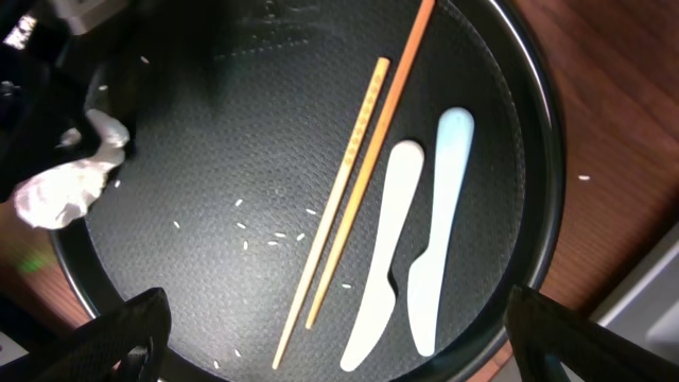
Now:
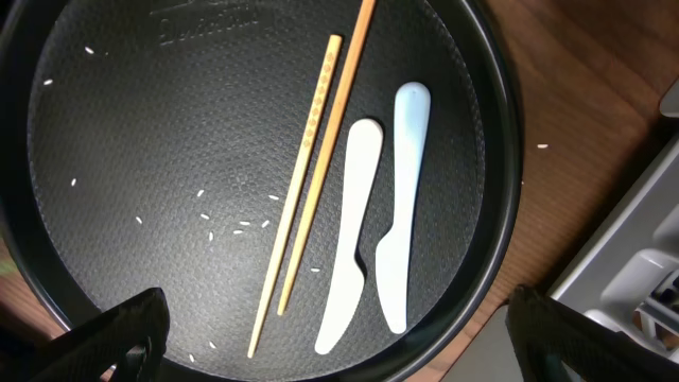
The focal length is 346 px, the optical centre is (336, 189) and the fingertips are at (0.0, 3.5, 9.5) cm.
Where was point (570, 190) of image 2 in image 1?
[610, 223]
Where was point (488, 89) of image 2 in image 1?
[533, 118]
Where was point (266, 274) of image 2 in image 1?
[298, 286]
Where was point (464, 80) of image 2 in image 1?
[508, 108]
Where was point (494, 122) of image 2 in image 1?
[537, 147]
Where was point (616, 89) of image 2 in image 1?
[664, 126]
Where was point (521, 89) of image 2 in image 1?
[565, 120]
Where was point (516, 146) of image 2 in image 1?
[559, 172]
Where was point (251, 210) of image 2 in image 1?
[287, 222]
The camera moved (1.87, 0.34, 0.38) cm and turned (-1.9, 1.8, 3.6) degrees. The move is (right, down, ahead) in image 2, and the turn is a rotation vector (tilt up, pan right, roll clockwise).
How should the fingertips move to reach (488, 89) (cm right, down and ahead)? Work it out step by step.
In image 1: (533, 118)
Lens distortion: small
Corrected for the turn = (533, 118) rotated by (1.9, -1.8, -3.6) degrees = (515, 95)
Parallax in x = 515 - 488 = 27 px
Pixels from centre = 515 - 336 = 179 px
Depth = (focal length * move right - pixels from centre * move ahead) / parallax = (346 * 1.87 - 179 * 0.38) / 27 = (647.02 - 68.02) / 27 = 579 / 27 = 21.4 cm
Right of the camera = (x - centre x) * depth / focal length = (488 - 336) * 21.4 / 346 = 9.4 cm
Down from the camera = (y - centre y) * depth / focal length = (89 - 189) * 21.4 / 346 = -6.2 cm
From the fingertips = (right, down, depth) - fingertips = (9.4, -6.2, 21.4) - (0.0, 3.5, 9.5) = (9.4, -9.7, 11.9) cm
Between the fingers? no
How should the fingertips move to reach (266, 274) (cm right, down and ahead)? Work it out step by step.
In image 1: (298, 286)
Lens distortion: small
Corrected for the turn = (298, 286) rotated by (1.9, -1.8, -3.6) degrees = (293, 277)
Parallax in x = 293 - 266 = 27 px
Pixels from centre = 293 - 336 = -43 px
Depth = (focal length * move right - pixels from centre * move ahead) / parallax = (346 * 1.87 - (-43) * 0.38) / 27 = (647.02 - (-16.34)) / 27 = 663.36 / 27 = 24.6 cm
Right of the camera = (x - centre x) * depth / focal length = (266 - 336) * 24.6 / 346 = -5.0 cm
Down from the camera = (y - centre y) * depth / focal length = (274 - 189) * 24.6 / 346 = 6.0 cm
From the fingertips = (right, down, depth) - fingertips = (-5.0, 6.0, 24.6) - (0.0, 3.5, 9.5) = (-5.0, 2.5, 15.1) cm
Between the fingers? no
